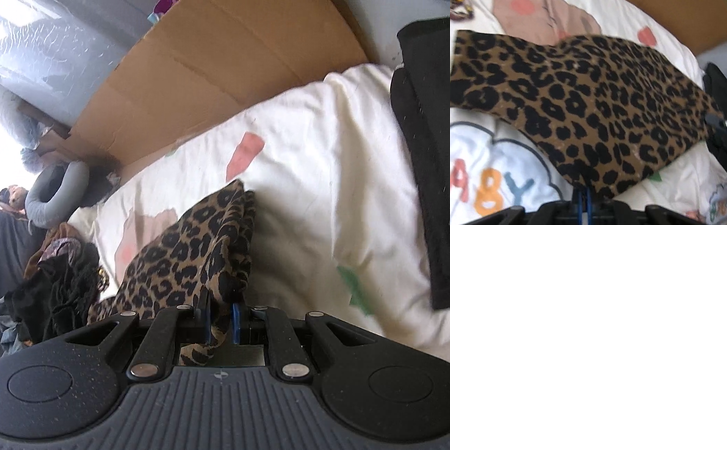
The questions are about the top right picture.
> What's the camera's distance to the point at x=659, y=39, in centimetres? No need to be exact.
Estimated at 46 cm.
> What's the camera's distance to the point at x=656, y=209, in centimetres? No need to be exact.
Estimated at 8 cm.
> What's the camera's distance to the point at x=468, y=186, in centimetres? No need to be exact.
Estimated at 15 cm.
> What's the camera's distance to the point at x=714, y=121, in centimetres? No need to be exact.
Estimated at 28 cm.
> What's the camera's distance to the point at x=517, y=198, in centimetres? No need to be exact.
Estimated at 17 cm.
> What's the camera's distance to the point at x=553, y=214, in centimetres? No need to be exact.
Estimated at 8 cm.
